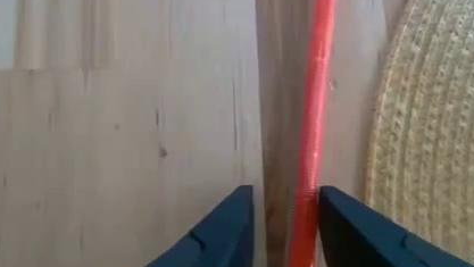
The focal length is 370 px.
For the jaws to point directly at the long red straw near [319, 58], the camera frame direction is up.
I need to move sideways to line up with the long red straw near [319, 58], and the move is 0.4 inches to the right.
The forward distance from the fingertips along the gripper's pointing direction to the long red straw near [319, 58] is 0.8 inches.
